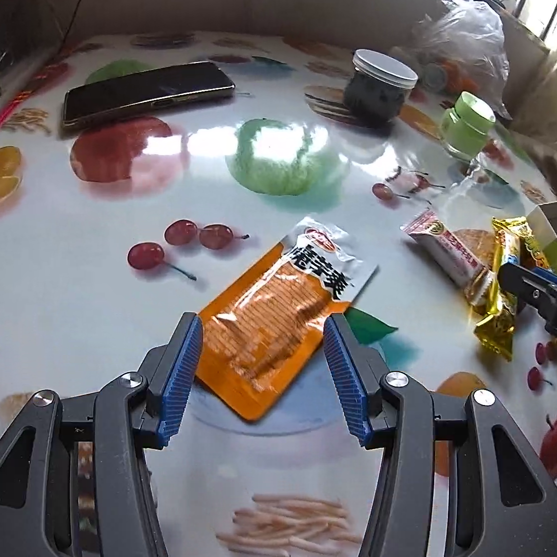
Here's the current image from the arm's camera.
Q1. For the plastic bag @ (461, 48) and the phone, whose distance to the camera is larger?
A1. the plastic bag

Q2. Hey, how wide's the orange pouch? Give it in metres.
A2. 0.052 m

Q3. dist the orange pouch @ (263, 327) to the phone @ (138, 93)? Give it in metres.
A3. 0.229 m

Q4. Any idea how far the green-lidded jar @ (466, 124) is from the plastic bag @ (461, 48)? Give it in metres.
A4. 0.212 m

